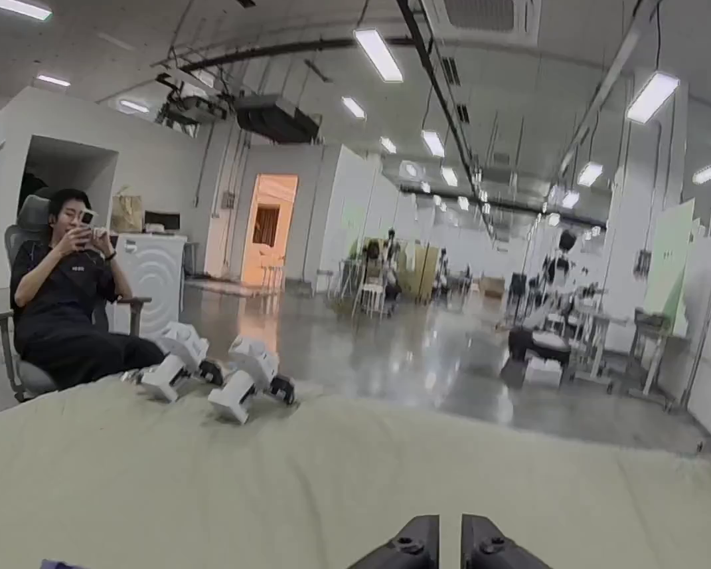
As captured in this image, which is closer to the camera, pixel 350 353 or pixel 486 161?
pixel 350 353

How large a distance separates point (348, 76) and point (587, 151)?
4.623 m

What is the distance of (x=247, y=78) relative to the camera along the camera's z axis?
6547 mm

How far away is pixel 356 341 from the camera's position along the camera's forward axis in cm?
402.4

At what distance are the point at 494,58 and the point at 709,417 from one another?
6173 mm

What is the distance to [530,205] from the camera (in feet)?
22.328

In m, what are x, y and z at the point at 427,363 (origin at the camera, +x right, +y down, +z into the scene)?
(0.663, 0.740, 3.427)

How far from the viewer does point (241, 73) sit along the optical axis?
6462 millimetres

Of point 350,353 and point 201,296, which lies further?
point 201,296

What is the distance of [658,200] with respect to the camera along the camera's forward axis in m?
4.524

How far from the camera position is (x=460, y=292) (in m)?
6.679

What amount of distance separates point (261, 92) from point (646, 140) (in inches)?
265.60

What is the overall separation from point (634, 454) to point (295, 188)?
24.093 ft

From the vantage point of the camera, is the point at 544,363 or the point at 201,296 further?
the point at 201,296

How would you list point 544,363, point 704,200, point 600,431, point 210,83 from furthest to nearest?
point 210,83
point 704,200
point 544,363
point 600,431

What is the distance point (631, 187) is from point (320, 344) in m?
5.187

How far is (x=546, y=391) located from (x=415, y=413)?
2.518 meters

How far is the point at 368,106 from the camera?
7281 millimetres

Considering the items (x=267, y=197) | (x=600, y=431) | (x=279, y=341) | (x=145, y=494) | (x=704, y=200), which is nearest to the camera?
(x=145, y=494)

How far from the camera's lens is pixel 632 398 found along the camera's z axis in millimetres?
2819

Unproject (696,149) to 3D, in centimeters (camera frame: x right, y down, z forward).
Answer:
(540.9, -267.9, 435.5)

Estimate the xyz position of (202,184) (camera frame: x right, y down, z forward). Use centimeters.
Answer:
(-305.6, -201.4, 710.1)

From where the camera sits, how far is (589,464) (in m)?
0.666
